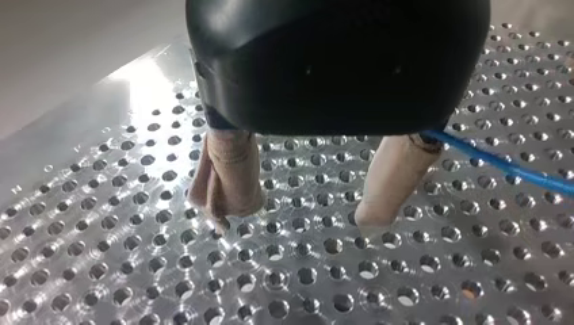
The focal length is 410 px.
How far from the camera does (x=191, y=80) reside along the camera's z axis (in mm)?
291

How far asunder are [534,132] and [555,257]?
8.2cm

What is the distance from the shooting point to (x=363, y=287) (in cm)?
18.5

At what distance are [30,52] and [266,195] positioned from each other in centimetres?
25.0

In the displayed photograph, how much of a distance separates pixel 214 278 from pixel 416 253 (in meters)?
0.095

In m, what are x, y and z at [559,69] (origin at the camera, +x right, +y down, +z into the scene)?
(0.177, -0.070, 0.271)

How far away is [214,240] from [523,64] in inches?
9.18

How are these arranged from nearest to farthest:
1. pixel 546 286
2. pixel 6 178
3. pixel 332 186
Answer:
pixel 546 286, pixel 332 186, pixel 6 178

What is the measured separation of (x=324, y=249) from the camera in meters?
0.198

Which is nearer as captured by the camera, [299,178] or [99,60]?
[299,178]

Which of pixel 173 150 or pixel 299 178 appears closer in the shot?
pixel 299 178

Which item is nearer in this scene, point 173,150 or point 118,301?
point 118,301

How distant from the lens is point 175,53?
1.033 ft

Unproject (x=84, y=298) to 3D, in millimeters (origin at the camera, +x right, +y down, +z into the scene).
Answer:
(-96, 57, 191)

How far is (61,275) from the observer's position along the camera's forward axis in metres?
0.199

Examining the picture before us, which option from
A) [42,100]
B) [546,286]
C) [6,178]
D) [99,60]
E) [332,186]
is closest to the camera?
[546,286]

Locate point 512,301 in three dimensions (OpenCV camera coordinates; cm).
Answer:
(9.4, 5.4, 17.7)

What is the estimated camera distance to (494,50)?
0.289 meters

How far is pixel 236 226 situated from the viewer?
210 millimetres

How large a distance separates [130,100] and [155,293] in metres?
0.147

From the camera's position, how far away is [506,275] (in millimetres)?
184

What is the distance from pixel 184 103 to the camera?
276 mm

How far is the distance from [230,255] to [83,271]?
0.235ft
